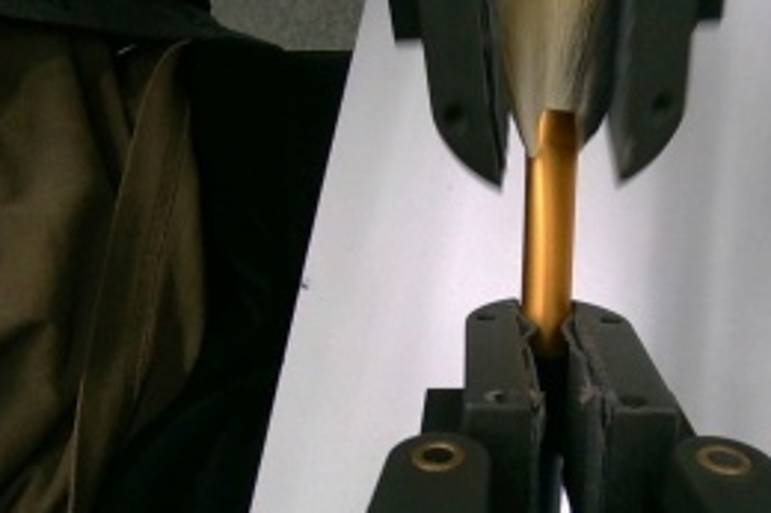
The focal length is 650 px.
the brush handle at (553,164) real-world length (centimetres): 4
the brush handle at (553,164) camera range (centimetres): 9
